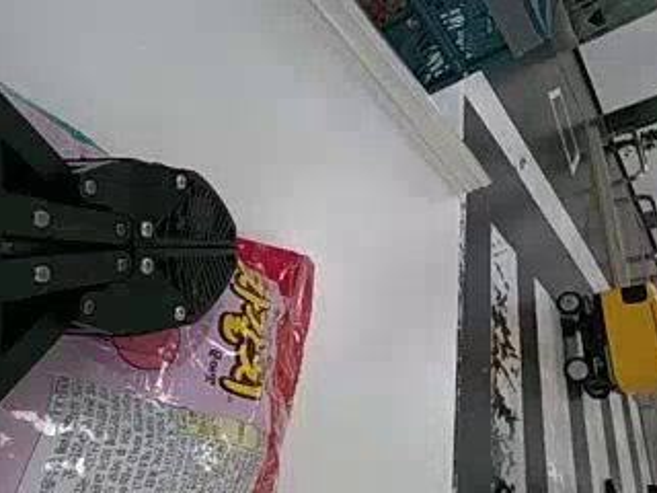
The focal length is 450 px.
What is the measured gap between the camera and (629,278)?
5975 millimetres

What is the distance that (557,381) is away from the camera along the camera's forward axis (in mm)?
2940

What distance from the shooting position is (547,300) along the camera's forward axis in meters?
3.226

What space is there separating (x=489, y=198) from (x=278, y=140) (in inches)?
107.06

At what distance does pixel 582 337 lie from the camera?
132.68 inches

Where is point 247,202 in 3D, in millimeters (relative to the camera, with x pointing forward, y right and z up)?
(296, -52, 29)

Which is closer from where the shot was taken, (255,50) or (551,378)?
(255,50)

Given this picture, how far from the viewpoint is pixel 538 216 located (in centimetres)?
359.8

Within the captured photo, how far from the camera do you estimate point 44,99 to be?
0.723 feet

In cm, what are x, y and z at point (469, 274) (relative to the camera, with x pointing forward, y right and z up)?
(229.2, 74.3, -14.6)

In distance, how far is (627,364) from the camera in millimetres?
2923

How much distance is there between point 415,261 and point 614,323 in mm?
3317

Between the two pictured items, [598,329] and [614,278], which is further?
[614,278]

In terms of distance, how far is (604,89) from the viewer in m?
8.789

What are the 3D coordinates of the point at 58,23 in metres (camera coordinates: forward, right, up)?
(0.235, -0.133, 0.111)

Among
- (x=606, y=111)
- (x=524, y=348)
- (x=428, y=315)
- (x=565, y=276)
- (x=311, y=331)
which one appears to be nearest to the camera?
(x=311, y=331)

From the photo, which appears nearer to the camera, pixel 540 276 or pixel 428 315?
pixel 428 315

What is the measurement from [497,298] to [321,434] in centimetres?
242.2

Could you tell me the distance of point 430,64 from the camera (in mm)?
510

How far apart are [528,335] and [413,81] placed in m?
2.697

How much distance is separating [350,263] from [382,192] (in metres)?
0.099

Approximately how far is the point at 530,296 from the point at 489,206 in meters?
0.726

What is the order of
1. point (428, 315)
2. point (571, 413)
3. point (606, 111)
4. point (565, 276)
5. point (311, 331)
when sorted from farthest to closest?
1. point (606, 111)
2. point (565, 276)
3. point (571, 413)
4. point (428, 315)
5. point (311, 331)
